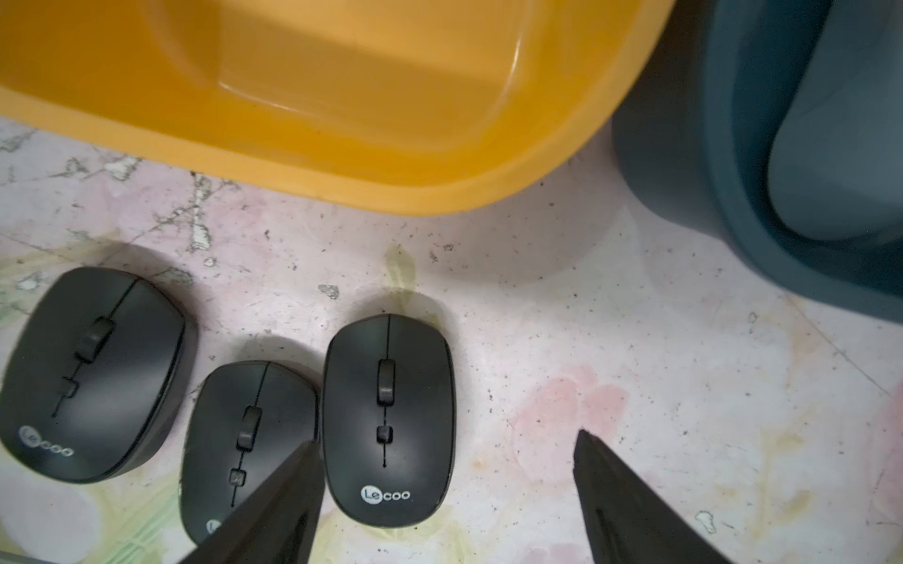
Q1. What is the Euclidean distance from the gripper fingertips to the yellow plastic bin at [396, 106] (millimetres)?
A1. 116 millimetres

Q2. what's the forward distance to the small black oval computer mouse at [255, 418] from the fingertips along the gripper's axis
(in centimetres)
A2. 3.2 centimetres

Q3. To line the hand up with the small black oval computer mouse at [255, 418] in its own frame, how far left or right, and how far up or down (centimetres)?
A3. left by 8.2 centimetres / down by 2.2 centimetres

